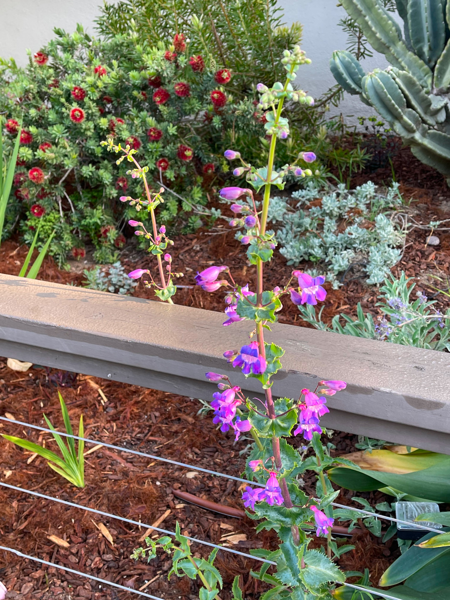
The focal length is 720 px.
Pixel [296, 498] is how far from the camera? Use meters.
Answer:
0.652
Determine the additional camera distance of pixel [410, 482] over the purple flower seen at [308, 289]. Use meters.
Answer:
0.131
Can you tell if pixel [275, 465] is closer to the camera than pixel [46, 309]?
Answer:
Yep
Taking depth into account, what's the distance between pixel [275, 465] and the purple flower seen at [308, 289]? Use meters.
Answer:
0.156
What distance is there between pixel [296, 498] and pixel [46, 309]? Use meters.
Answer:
0.332
